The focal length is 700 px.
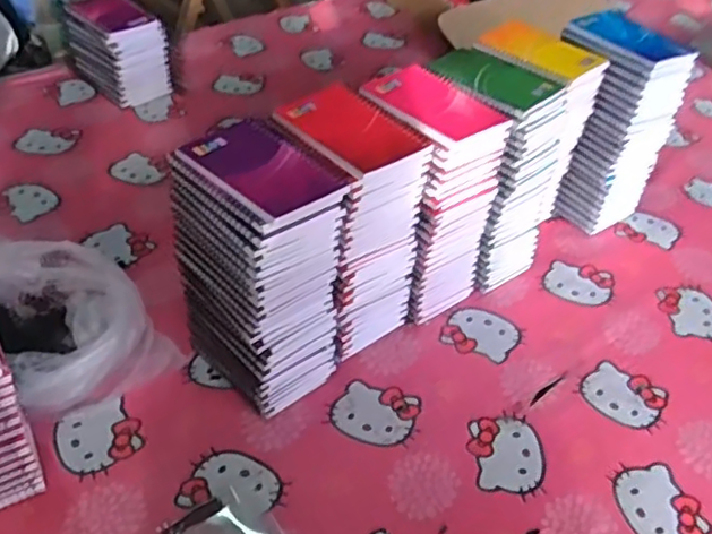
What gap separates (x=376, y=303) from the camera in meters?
0.728

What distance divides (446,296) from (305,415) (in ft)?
0.722

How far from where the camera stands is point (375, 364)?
74.3 cm

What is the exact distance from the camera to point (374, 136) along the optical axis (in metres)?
0.641

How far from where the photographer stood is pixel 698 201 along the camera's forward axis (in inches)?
40.06

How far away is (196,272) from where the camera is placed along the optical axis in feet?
2.145

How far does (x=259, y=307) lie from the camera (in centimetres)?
59.6

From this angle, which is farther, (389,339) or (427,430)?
(389,339)

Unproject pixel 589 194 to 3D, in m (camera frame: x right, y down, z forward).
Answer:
(0.301, -0.094, 0.901)

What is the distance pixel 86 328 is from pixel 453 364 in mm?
375

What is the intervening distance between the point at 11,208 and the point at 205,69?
0.451m

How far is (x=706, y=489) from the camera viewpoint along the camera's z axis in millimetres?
650

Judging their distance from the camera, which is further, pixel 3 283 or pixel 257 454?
pixel 3 283

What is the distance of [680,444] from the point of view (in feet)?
2.261

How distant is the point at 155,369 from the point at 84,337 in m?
0.075

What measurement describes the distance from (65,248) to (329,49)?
735mm

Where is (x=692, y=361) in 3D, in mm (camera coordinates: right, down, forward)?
(371, 104, 771)

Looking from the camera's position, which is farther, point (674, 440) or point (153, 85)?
point (153, 85)

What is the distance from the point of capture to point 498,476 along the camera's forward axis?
2.134 feet

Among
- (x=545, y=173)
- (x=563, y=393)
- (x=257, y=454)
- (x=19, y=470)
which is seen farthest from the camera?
(x=545, y=173)

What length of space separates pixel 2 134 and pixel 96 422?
0.586m

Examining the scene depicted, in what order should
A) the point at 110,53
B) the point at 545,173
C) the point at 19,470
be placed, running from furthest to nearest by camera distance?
1. the point at 110,53
2. the point at 545,173
3. the point at 19,470

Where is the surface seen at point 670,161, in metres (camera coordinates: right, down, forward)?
(0.495, -0.167, 1.099)
